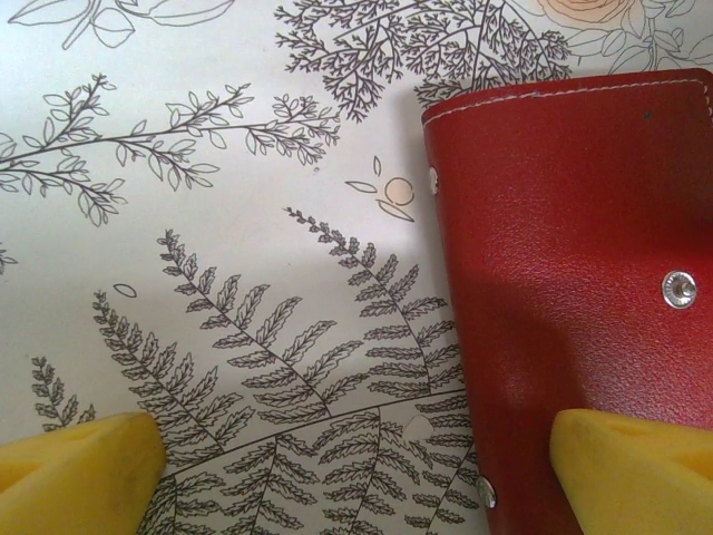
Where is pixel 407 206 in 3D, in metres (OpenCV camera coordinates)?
(0.012, -0.015, 0.109)

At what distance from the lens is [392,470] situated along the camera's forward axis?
102 millimetres

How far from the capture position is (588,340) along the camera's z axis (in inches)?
3.71

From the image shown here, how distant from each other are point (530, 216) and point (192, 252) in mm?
77

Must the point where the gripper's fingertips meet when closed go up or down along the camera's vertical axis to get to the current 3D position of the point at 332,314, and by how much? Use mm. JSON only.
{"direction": "up", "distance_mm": 23}

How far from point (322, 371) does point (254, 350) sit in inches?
0.65

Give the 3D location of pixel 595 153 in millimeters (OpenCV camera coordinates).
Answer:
(53, -26, 97)

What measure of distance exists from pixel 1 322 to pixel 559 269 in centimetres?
12.1

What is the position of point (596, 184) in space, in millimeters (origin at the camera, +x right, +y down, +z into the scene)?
(53, -19, 97)

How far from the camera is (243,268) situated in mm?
101

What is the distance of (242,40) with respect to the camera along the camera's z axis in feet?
0.35

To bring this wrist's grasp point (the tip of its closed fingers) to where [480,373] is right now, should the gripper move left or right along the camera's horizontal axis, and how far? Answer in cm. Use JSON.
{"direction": "right", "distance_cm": 2.5}

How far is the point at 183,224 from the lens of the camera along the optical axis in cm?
10.0

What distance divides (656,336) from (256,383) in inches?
3.56

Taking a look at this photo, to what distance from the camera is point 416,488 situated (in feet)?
0.34

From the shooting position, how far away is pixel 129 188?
0.325 feet

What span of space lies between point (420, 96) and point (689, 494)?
0.10 metres

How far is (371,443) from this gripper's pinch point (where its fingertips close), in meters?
0.01

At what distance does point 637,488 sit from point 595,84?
0.08 m

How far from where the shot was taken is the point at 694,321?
3.80 inches

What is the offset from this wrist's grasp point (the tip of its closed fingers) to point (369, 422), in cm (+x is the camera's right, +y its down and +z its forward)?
(0.0, 0.2, 0.9)

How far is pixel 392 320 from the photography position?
4.16 inches
